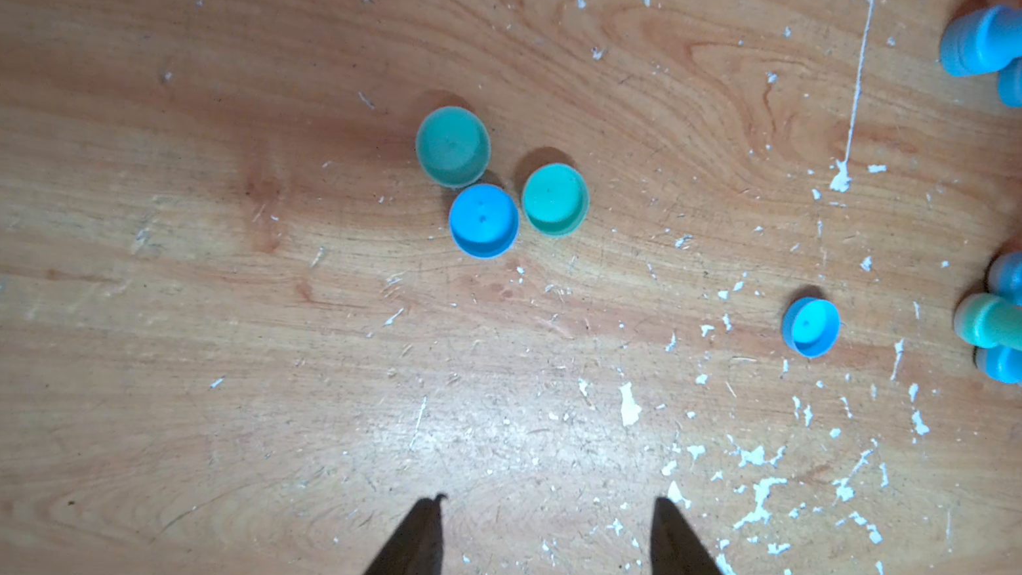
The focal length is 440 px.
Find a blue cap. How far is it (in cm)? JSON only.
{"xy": [811, 319], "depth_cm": 21.4}
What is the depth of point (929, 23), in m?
0.202
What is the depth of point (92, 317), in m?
0.151
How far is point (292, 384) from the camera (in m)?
0.169
